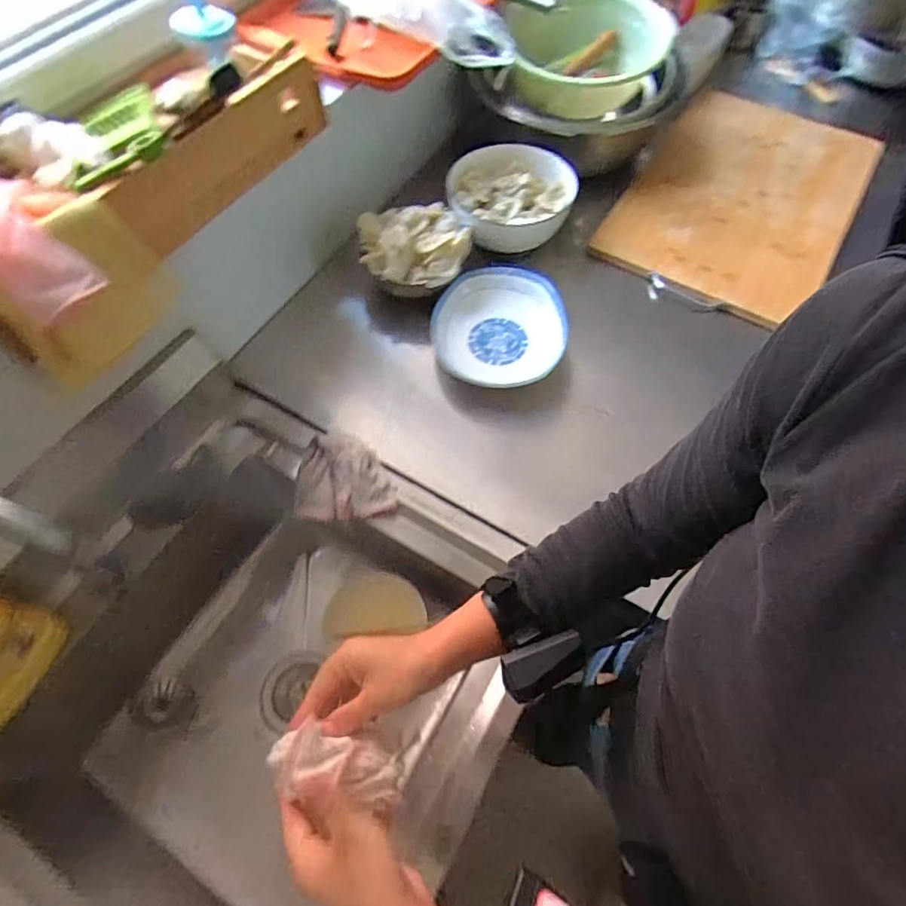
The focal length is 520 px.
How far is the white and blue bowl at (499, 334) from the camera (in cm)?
80.7
